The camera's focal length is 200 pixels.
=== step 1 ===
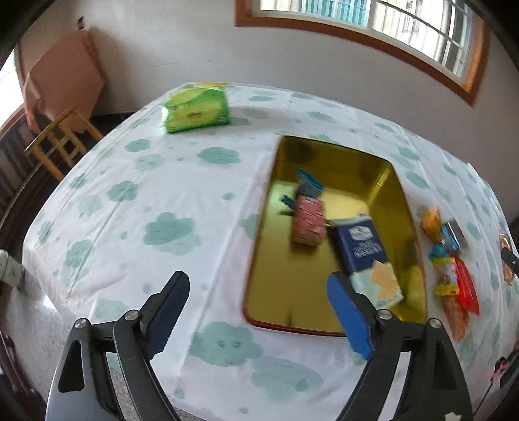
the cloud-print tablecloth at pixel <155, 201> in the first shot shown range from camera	250 mm.
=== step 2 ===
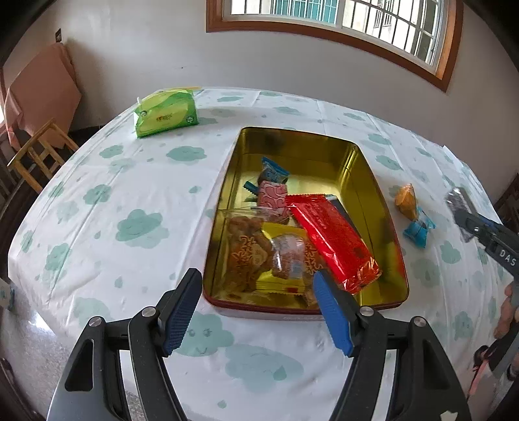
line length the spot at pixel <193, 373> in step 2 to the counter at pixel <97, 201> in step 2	272 mm.
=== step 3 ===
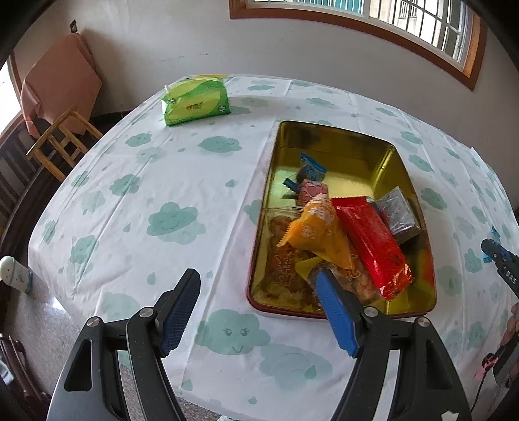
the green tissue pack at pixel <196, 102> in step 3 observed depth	318 mm.
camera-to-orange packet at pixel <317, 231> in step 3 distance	143 mm.
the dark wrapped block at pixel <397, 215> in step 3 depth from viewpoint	180 mm.
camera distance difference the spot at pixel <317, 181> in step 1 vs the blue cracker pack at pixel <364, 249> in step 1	64 mm.
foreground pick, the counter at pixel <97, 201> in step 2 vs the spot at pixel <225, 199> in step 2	The spot at pixel <225, 199> in step 2.
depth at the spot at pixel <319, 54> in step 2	796 mm.
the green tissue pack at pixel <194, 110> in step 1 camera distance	325 mm.
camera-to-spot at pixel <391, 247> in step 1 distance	218 mm.
